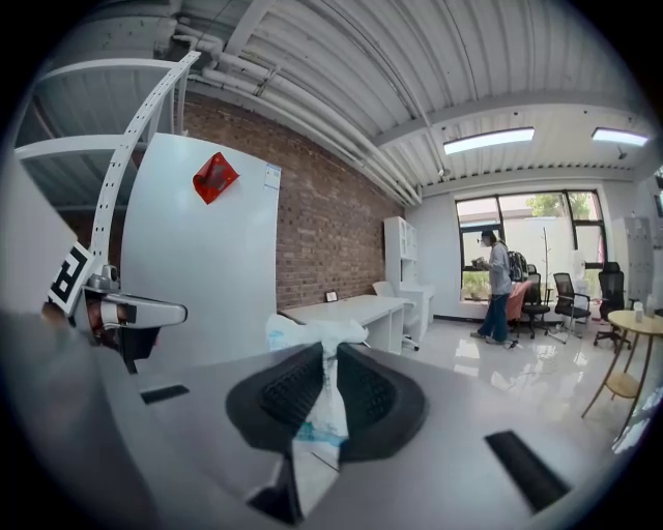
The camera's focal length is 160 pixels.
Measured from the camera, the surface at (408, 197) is 277.6 centimeters away.
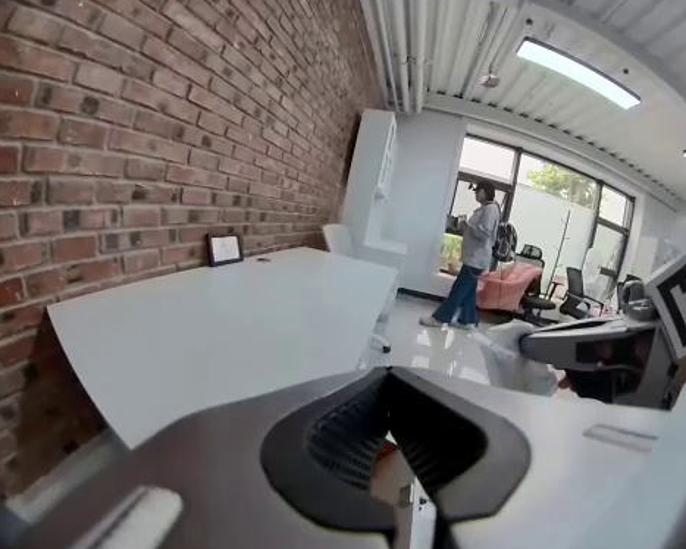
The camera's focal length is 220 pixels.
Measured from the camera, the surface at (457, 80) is 191.7 centimeters away.
